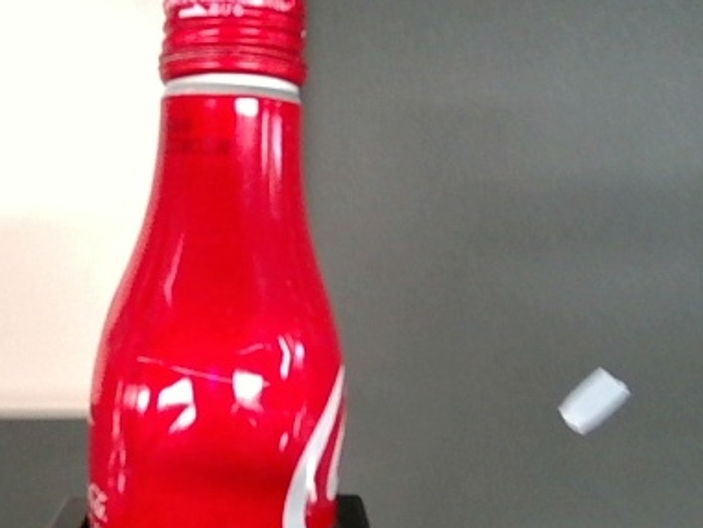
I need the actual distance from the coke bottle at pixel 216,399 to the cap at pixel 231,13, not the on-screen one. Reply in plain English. 6.5 centimeters
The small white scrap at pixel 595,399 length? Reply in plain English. It's 3.1 centimeters long.
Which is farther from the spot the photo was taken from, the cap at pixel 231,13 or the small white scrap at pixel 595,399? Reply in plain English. The small white scrap sits farther back.
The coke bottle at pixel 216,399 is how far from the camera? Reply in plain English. The depth is 11.6 centimeters.
